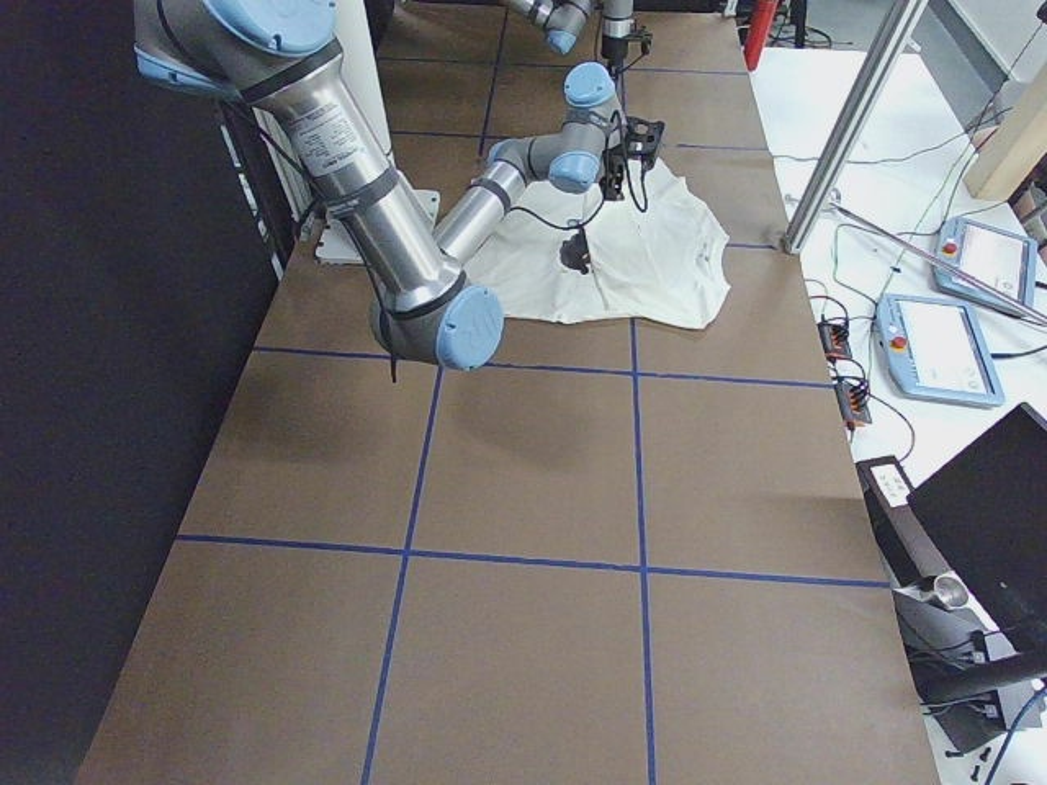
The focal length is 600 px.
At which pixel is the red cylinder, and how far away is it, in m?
(754, 43), 2.034 m
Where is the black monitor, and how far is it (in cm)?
(984, 511), 87.5 cm
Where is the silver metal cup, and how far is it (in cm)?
(946, 591), 106.6 cm
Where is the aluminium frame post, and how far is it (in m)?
(890, 51), 1.043 m
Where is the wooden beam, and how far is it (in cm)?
(1016, 144), 158.4 cm
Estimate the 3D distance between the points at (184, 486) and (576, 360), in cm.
78.9
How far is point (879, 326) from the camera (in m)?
1.429
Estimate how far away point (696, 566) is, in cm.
100.9
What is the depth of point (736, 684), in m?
0.907
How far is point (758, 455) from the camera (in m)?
1.132
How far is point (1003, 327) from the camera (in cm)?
144.6
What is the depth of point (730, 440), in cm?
114.9
